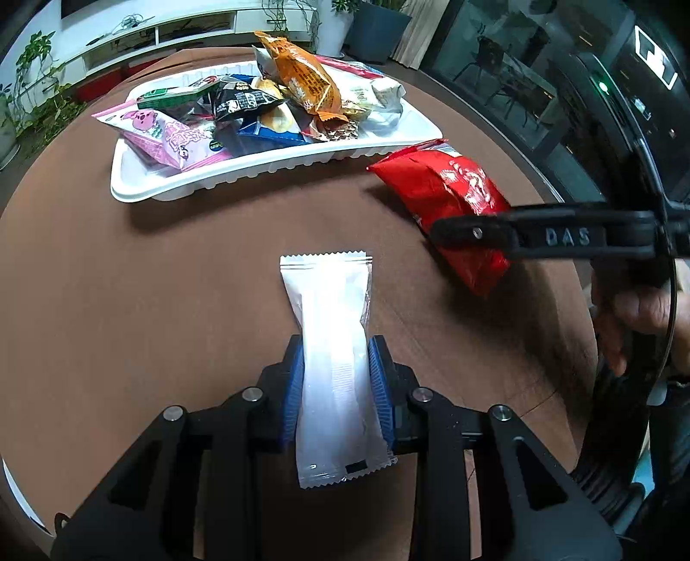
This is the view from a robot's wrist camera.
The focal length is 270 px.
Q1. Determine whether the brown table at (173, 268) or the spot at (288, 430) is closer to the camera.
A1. The spot at (288, 430).

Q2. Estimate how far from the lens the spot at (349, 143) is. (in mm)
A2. Around 154 millimetres.

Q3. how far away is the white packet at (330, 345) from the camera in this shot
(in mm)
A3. Around 112 millimetres.

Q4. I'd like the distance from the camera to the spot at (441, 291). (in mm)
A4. Around 153 millimetres.

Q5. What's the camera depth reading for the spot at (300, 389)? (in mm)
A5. Around 91 millimetres.

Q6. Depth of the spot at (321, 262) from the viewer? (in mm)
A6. Around 130 millimetres.

